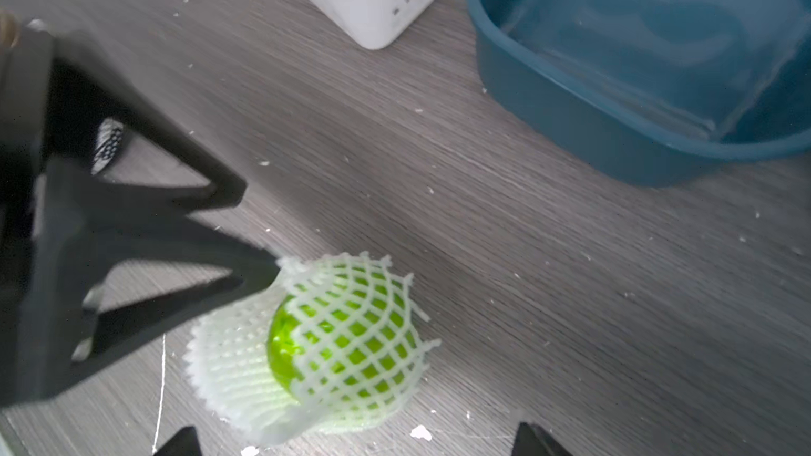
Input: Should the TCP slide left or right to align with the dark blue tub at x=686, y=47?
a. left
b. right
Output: b
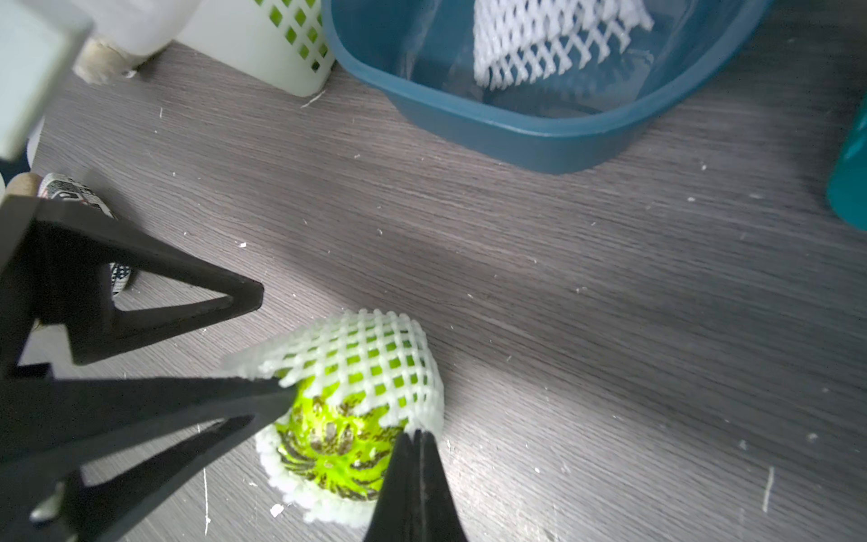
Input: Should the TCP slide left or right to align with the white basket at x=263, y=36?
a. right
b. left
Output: b
